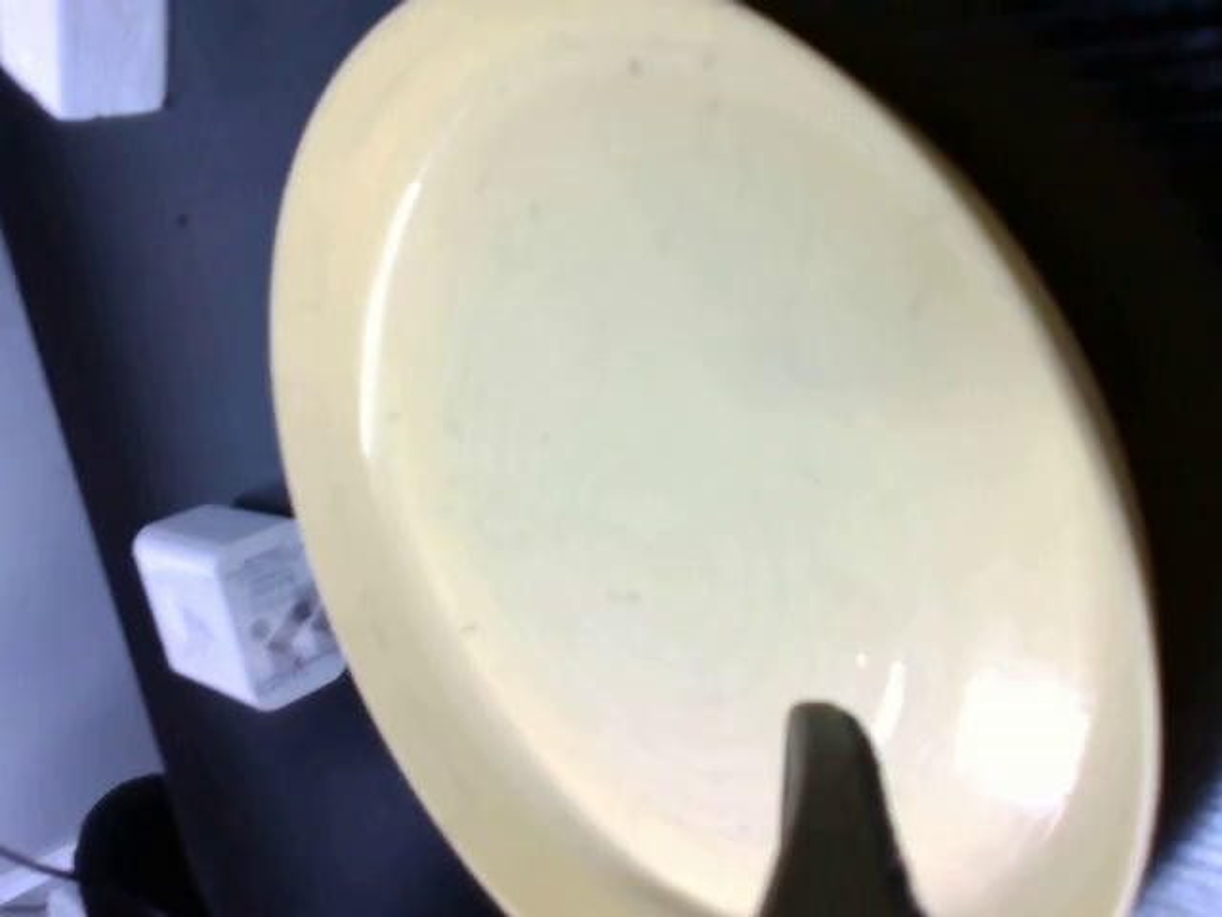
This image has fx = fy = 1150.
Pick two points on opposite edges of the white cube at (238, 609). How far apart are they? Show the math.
Actual size: about 6.2 cm
Edge pixels: (203, 507), (272, 708)
Apparent size = sqrt((272 - 203)^2 + (708 - 507)^2) = 213 px
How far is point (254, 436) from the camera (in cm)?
31.9
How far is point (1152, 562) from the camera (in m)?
0.150
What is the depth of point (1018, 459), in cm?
15.7
